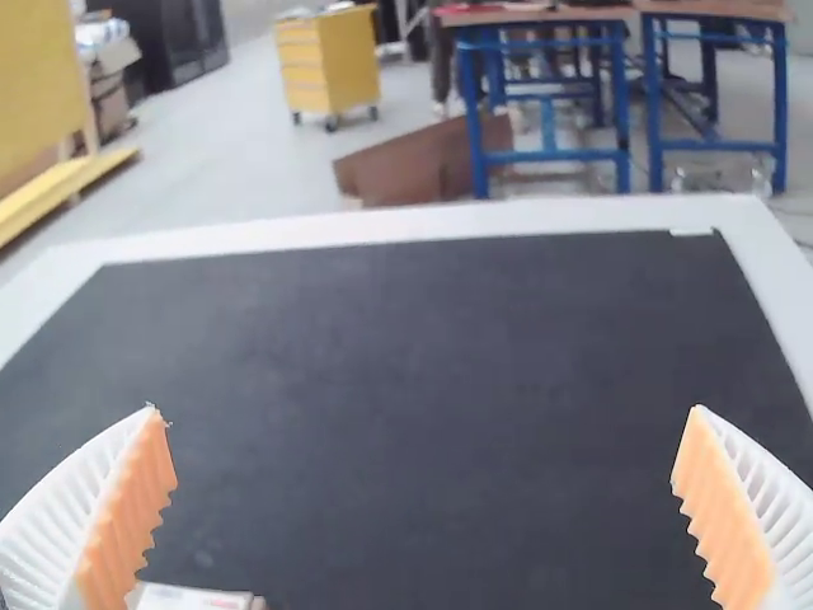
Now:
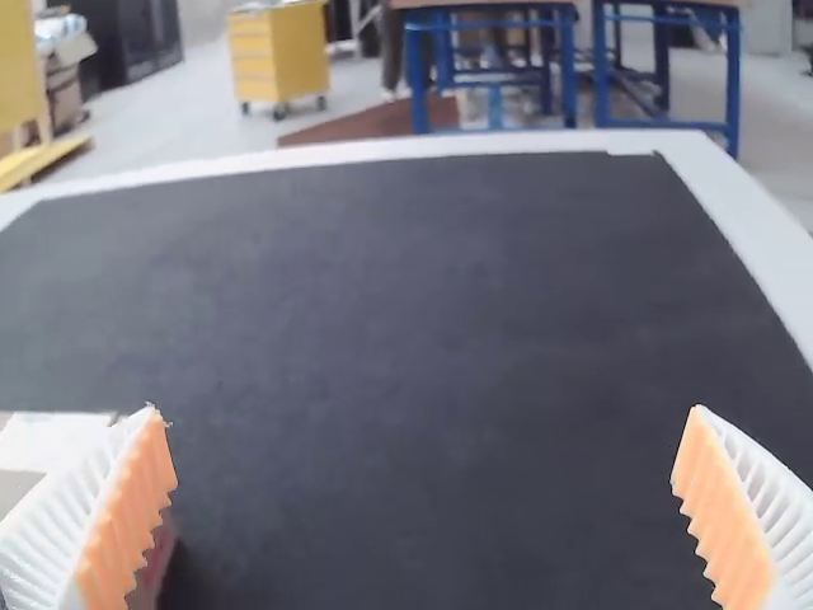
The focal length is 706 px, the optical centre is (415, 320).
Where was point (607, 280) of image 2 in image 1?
[669, 399]
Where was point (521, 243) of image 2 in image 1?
[589, 352]
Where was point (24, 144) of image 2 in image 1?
[71, 154]
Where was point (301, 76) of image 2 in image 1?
[352, 86]
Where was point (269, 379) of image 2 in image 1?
[362, 510]
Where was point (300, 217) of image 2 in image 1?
[375, 310]
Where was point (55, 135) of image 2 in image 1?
[102, 144]
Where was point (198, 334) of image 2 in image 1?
[289, 453]
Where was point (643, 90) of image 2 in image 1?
[691, 102]
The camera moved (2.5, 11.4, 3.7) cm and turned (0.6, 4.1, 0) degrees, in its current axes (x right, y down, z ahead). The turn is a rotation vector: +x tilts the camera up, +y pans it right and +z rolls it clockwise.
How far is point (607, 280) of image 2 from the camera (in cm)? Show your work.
In image 1: (669, 399)
Lens distortion: too large to triangulate
Depth ≈ 58.4 cm
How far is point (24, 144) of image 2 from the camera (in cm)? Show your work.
In image 1: (71, 154)
Lens distortion: too large to triangulate
Depth ≈ 445.6 cm
